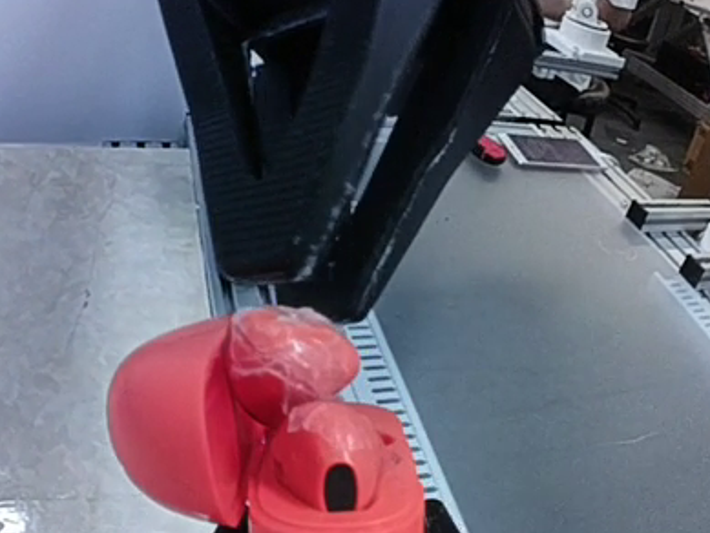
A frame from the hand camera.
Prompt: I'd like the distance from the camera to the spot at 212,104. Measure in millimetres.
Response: 109

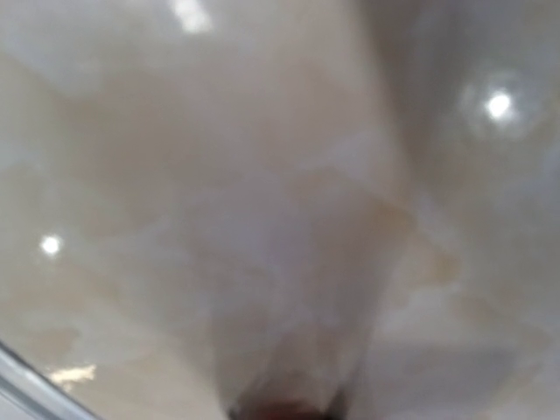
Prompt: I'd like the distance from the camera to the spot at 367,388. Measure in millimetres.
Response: 82

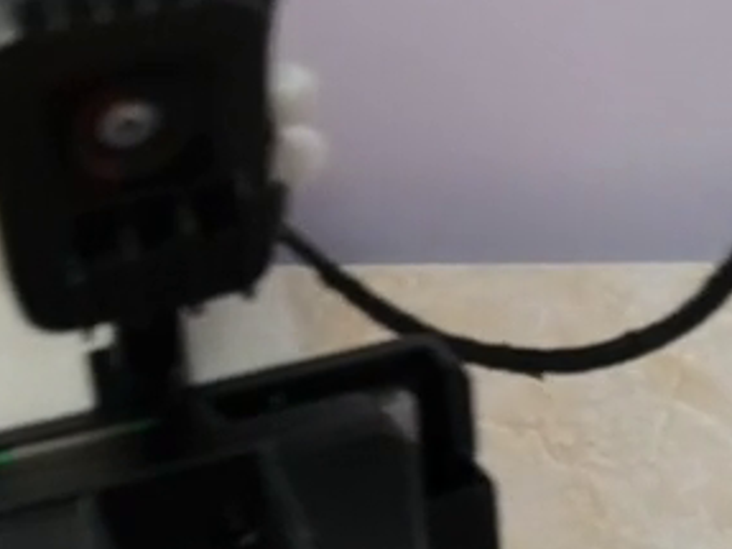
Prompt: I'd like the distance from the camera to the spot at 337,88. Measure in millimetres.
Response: 712

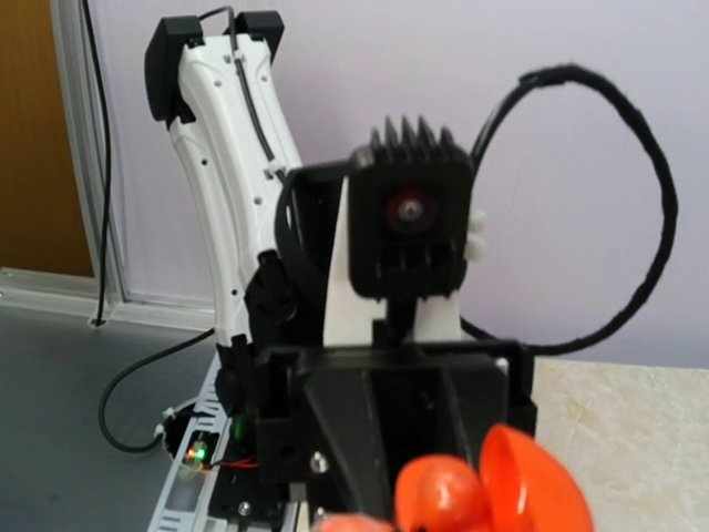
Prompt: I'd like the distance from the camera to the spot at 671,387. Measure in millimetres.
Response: 654

